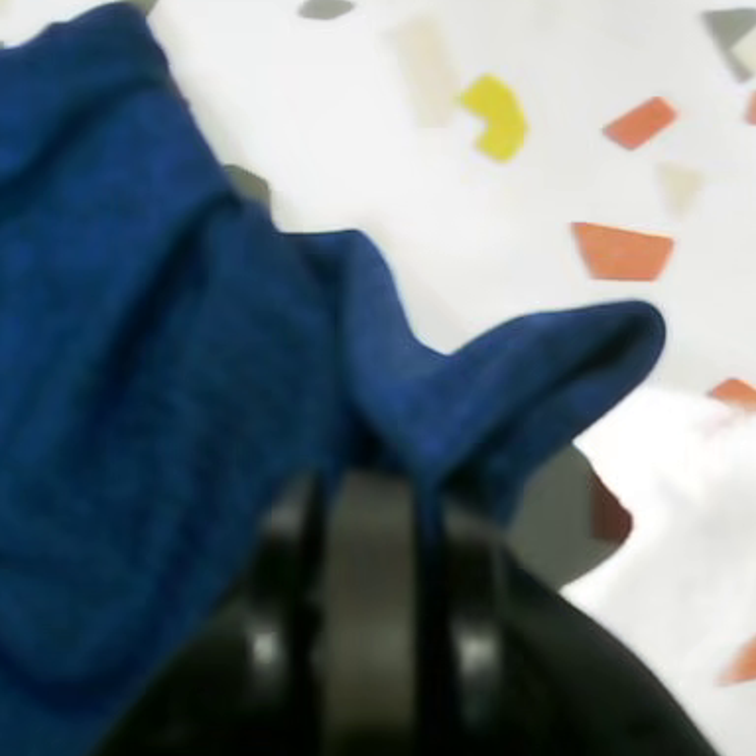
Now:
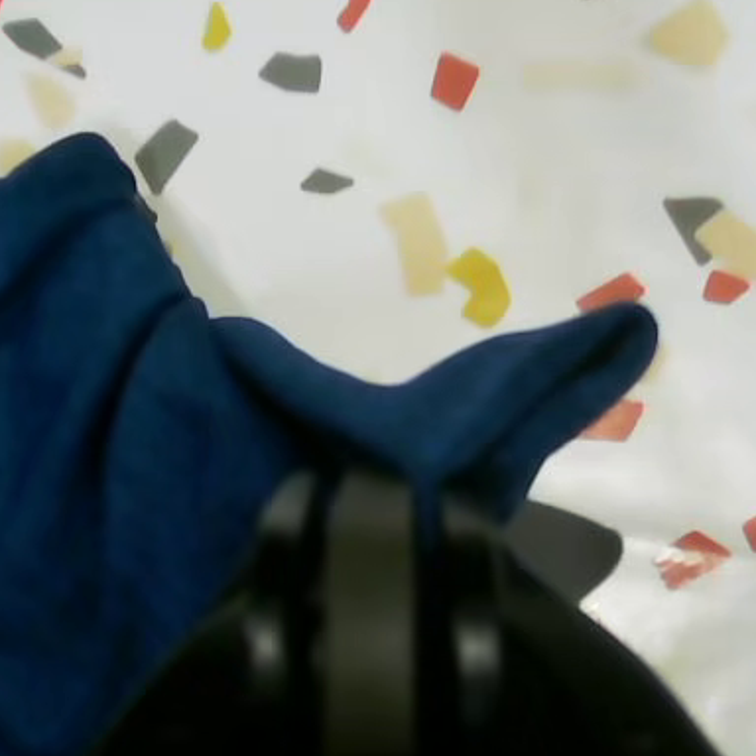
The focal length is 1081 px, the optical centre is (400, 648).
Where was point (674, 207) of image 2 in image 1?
[711, 20]
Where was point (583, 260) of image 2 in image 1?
[608, 84]
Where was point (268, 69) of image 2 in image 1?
out of view
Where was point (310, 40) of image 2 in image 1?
out of view
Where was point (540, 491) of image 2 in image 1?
hidden
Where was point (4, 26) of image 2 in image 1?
out of view
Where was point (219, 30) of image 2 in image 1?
out of view
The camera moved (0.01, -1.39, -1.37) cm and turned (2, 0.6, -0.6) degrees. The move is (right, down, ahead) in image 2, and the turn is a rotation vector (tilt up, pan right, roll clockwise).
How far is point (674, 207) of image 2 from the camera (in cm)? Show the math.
Match in image 1: (711, 20)
Lens distortion: small
Corrected for the turn = (711, 20) rotated by (-2, -0.6, 0.6) degrees = (699, 74)
Disparity in y = 74 − 207 = -133 px
Pixels from centre = 74 − 648 = -574 px
Depth = (focal length × move down − pixels from centre × move ahead) ÷ disparity = (1081 × (-1.39) − (-574) × (-1.37)) ÷ (-133) = (-1502.59 − 786.38) ÷ (-133) = -2288.97 ÷ (-133) = 17.2 cm
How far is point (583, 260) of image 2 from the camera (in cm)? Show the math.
Match in image 1: (608, 84)
Lens distortion: small
Corrected for the turn = (608, 84) rotated by (-2, -0.6, 0.6) degrees = (598, 134)
Disparity in y = 134 − 260 = -126 px
Pixels from centre = 134 − 648 = -514 px
Depth = (focal length × move down − pixels from centre × move ahead) ÷ disparity = (1081 × (-1.39) − (-514) × (-1.37)) ÷ (-126) = (-1502.59 − 704.18) ÷ (-126) = -2206.77 ÷ (-126) = 17.5 cm
